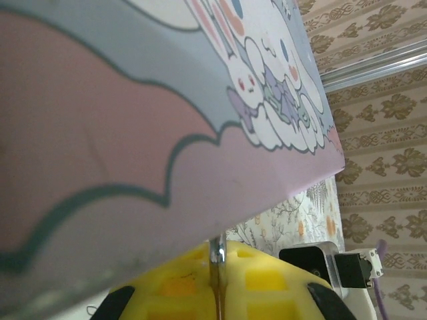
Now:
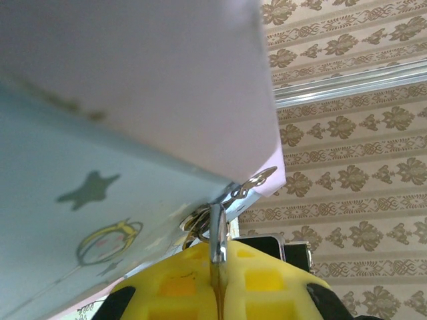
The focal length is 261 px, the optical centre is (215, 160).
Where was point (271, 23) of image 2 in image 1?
out of view
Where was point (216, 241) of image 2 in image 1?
moved
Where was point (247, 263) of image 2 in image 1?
on the gripper
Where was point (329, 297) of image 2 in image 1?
on the gripper
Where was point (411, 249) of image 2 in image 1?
out of view
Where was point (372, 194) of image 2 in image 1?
out of view
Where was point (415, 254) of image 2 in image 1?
out of view
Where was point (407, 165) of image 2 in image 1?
out of view
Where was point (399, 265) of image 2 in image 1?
out of view
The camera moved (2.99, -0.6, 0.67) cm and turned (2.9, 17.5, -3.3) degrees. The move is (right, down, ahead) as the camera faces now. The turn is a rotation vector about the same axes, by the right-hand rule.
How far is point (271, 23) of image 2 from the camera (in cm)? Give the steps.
Same point in image 1: out of view, so can't triangulate
Estimated depth ≈ 52.3 cm
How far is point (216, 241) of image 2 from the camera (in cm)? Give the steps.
Same point in image 1: it moved, so can't triangulate
Estimated depth ≈ 7.2 cm
